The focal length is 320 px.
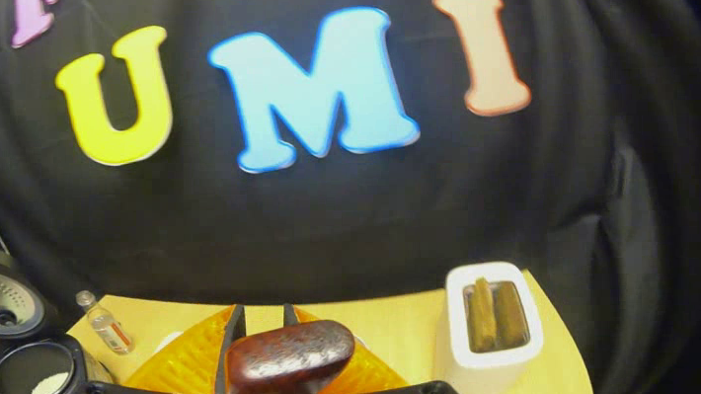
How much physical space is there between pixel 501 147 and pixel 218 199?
1.965 ft

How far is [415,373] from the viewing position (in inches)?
17.12

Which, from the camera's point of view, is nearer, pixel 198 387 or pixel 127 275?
pixel 198 387

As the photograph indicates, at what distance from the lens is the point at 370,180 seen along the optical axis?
598mm

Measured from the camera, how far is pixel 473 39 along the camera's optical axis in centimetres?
54.4

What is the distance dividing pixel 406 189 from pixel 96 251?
77.1 cm

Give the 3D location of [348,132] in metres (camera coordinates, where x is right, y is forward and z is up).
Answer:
(-0.002, 0.563, 0.130)

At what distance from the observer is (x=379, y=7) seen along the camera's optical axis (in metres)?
0.50

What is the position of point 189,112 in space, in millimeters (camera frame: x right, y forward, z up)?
(-298, 523, 184)

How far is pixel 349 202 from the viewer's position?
0.61m

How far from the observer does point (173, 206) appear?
586mm

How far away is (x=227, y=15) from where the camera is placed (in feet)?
1.53

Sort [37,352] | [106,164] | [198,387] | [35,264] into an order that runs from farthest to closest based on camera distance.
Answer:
[35,264]
[106,164]
[37,352]
[198,387]

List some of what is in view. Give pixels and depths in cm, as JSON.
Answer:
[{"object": "dark wooden spoon", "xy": [286, 361], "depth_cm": 6.6}, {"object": "small bottle", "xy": [106, 324], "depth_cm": 43.6}, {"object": "chopstick holder", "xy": [488, 329], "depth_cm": 37.0}]

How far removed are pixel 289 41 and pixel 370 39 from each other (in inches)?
5.84

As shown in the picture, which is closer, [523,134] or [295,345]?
[295,345]

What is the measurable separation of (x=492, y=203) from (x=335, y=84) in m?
0.43

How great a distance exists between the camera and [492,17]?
1.753 feet
